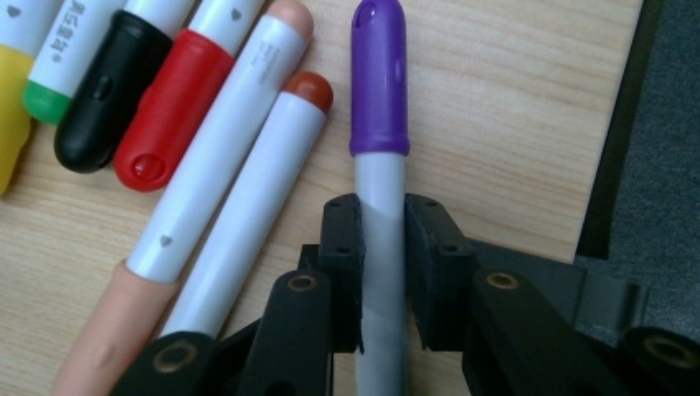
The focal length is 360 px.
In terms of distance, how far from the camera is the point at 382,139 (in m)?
0.083

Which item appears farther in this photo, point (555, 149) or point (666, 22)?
point (666, 22)

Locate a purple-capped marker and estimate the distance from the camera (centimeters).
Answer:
(380, 155), 8.4 centimeters

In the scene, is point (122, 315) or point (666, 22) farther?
point (666, 22)

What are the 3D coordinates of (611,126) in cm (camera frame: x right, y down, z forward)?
(8.5, -2.3, 11.5)

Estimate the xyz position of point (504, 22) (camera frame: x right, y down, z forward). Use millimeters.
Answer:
(50, -57, 116)

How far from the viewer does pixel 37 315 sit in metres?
0.111

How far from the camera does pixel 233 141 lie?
0.102 metres

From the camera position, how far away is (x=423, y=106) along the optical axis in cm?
11.5

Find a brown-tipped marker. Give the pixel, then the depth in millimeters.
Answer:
(264, 198), 102 millimeters

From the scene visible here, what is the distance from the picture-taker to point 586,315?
0.105 meters

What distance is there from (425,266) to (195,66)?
0.273ft

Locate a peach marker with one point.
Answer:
(205, 198)

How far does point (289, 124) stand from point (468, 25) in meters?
0.067

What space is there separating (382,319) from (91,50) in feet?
0.362

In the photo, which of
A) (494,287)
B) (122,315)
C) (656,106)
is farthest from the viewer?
(656,106)

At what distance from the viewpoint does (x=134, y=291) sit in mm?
98

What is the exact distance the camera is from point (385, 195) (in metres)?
0.084

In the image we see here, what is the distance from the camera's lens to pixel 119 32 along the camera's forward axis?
10.1 cm

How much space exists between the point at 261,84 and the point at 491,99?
0.235 feet
